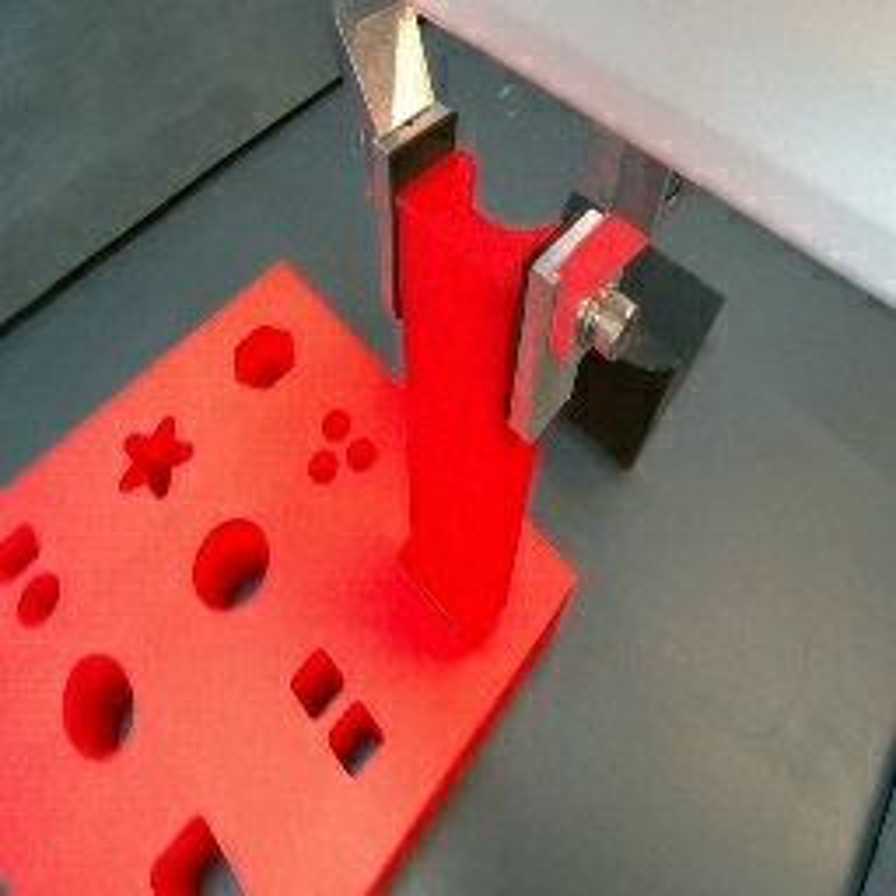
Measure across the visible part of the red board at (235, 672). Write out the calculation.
Physical size ≈ 22.7 cm
Edge pixels: (39, 462), (402, 851)
Apparent size = √((402 - 39)² + (851 - 462)²) = 532 px
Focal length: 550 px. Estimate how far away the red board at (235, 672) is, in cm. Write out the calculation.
Depth = focal length × physical size / apparent size = 550 × 22.7 / 532 = 23.5 cm
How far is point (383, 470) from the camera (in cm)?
27.6
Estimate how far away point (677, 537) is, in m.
0.32
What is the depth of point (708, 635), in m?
0.29
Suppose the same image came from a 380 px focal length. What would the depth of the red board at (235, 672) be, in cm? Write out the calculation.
Depth = focal length × physical size / apparent size = 380 × 22.7 / 532 = 16.2 cm
